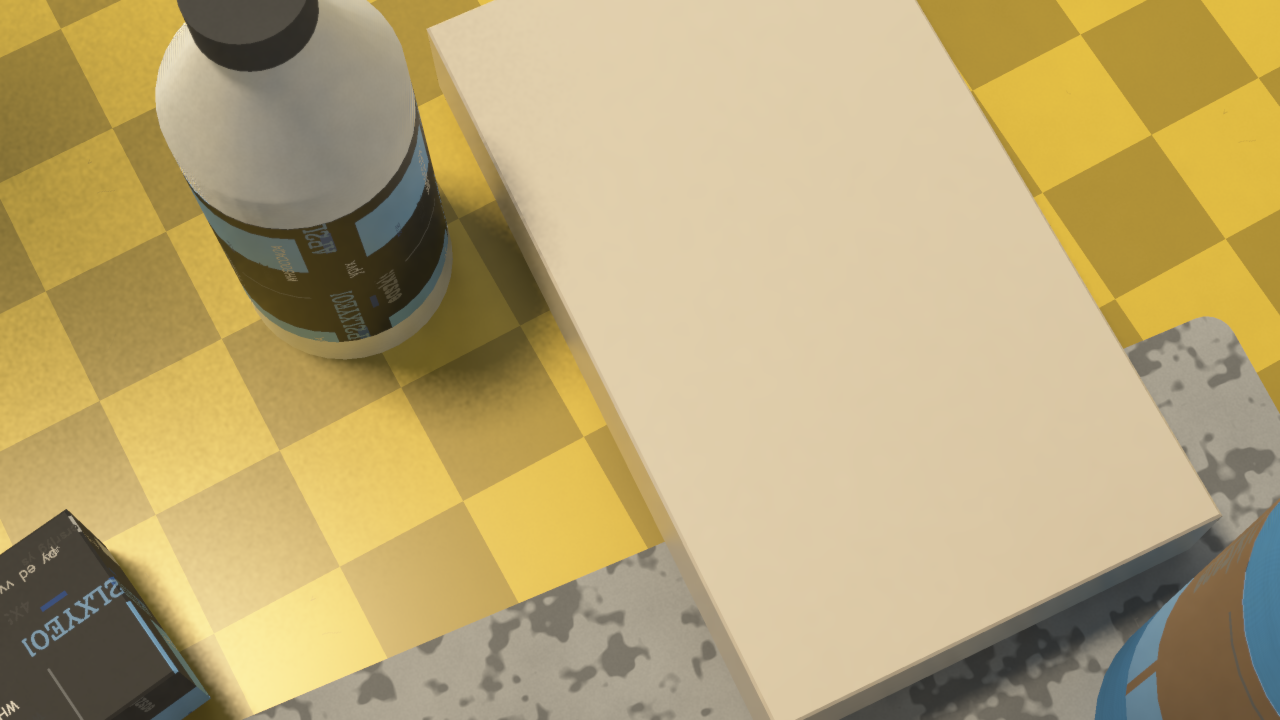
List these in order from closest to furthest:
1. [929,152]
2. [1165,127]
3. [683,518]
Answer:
[683,518] < [929,152] < [1165,127]

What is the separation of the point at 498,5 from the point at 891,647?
0.217 metres

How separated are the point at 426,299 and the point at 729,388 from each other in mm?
97

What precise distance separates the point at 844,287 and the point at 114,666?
8.62 inches

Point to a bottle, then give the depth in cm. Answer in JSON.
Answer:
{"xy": [309, 167], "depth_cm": 48.2}

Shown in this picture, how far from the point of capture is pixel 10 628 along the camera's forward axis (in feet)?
1.720

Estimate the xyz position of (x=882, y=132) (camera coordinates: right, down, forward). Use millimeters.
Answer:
(69, -65, 573)

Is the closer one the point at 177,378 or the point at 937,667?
the point at 937,667

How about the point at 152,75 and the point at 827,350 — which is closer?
the point at 827,350

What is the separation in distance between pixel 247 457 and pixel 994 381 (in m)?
0.214

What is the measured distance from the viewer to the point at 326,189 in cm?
48.7

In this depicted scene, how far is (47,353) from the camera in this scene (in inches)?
23.45

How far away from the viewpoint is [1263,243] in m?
0.604

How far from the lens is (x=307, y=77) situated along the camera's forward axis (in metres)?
0.468

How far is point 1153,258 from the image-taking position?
602mm

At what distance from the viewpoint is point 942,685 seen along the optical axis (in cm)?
55.9

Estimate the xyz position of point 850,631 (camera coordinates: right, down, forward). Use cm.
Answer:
(5.5, 7.1, 52.6)

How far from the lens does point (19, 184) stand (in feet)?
2.014
